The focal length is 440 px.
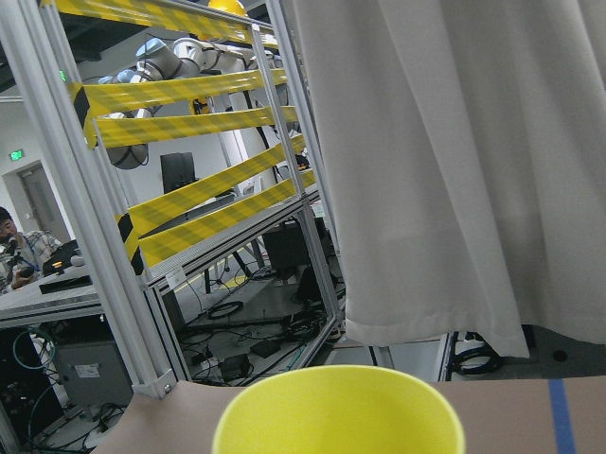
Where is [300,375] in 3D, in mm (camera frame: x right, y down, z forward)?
(-1, 51, 153)

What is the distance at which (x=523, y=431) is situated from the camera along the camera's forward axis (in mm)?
330

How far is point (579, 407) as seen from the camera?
335mm

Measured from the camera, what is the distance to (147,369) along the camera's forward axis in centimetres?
57.8

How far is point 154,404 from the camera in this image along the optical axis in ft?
1.82

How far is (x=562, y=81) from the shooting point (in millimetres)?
460

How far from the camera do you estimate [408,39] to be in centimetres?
50.7

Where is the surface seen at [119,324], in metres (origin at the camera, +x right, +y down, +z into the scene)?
(-0.239, 0.126, 0.574)

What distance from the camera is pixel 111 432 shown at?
0.53 m

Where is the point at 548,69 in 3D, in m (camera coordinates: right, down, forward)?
(0.262, -0.170, 0.468)

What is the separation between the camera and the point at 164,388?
0.57 meters

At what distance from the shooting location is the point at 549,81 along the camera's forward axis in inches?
18.48
